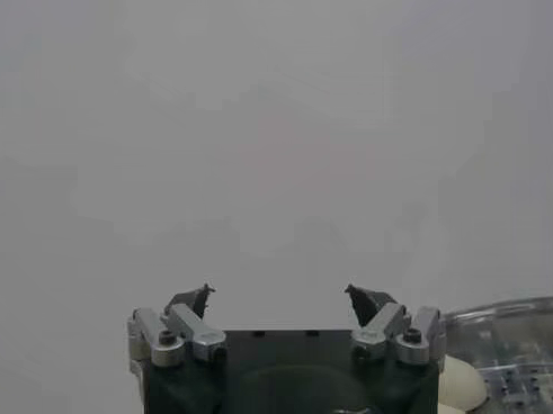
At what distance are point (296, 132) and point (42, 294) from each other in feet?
1.52

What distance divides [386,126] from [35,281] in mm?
586

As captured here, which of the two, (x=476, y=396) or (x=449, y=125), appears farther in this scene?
(x=449, y=125)

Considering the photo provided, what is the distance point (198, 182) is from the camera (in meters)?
0.55

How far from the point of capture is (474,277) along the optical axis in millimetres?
582

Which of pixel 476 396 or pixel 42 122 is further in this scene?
pixel 42 122

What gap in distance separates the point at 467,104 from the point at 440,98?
0.137 ft

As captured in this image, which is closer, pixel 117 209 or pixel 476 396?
pixel 476 396

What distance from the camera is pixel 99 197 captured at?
21.49 inches

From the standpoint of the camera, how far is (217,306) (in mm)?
570

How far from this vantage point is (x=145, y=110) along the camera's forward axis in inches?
21.31

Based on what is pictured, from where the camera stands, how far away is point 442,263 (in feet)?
1.90

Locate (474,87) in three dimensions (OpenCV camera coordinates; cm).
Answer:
(29.3, -17.8, 56.0)

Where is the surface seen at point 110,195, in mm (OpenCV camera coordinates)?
(-250, -18, 546)

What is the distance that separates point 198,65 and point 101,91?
5.88 inches

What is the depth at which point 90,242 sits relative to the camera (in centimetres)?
55.1

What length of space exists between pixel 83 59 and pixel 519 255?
0.72 metres

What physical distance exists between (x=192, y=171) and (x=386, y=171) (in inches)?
11.47

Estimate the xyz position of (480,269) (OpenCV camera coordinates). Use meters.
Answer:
(0.313, 0.096, 0.581)

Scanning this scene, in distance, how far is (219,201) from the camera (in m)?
0.55

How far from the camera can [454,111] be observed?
56.0 centimetres
